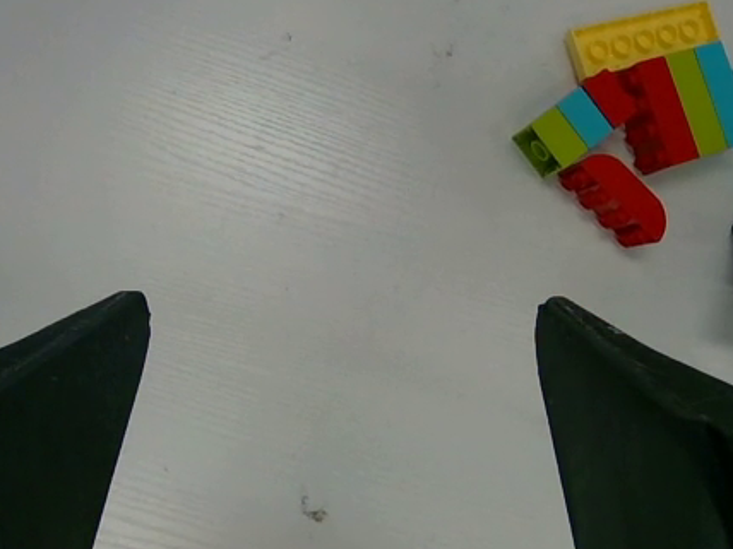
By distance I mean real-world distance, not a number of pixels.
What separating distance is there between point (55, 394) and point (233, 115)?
28.9 centimetres

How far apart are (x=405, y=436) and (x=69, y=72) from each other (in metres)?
0.28

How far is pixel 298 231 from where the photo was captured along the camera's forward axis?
374 millimetres

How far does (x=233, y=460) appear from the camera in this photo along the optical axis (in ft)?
1.19

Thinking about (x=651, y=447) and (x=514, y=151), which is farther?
(x=514, y=151)

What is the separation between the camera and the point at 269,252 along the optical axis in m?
0.37

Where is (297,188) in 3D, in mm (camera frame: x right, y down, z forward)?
(-39, -48, 376)

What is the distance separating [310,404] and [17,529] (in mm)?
275

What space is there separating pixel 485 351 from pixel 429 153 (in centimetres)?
11.9

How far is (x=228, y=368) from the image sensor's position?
364mm

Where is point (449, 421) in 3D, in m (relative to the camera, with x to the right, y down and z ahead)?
(0.046, 0.082, 0.379)

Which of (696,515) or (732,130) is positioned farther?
(732,130)

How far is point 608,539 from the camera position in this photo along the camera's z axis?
0.11m

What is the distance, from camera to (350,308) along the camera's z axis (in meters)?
0.38

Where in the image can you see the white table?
(250,154)

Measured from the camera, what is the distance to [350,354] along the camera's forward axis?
0.37m

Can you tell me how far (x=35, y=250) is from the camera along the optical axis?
35.4 cm

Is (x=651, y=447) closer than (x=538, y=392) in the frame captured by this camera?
Yes
